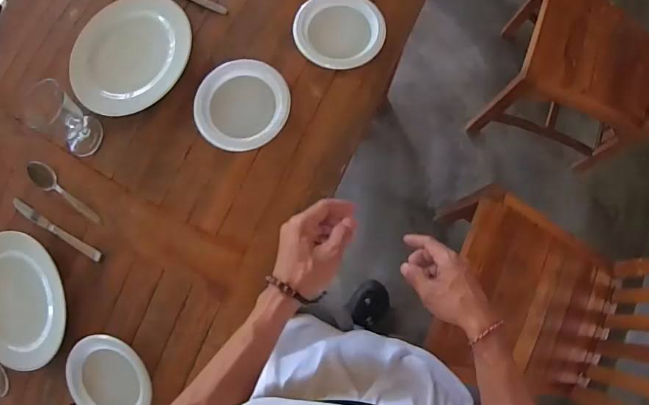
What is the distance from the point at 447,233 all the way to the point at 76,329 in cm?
104.3

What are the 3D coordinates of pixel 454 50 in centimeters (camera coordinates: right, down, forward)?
(45.0, -52.5, 146.3)

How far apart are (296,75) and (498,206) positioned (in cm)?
54.1

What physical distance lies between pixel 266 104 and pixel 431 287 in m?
0.372

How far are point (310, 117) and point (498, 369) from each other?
442 millimetres

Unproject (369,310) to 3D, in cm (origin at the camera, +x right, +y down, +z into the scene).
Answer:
(12.7, 32.0, 129.8)

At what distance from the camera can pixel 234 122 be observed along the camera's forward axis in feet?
2.201

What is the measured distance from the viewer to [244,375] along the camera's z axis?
1.453 ft

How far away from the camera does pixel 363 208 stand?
53.76 inches

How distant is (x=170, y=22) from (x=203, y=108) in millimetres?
164

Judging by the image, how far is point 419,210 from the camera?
4.508 feet

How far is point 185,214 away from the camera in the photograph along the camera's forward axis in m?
0.647

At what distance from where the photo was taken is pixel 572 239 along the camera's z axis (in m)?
0.936

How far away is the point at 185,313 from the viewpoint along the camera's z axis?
2.049 ft

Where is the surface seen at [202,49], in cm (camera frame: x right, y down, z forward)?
(-20.3, -24.5, 69.0)

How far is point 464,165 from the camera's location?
1430 millimetres

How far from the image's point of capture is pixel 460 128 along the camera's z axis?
1442mm
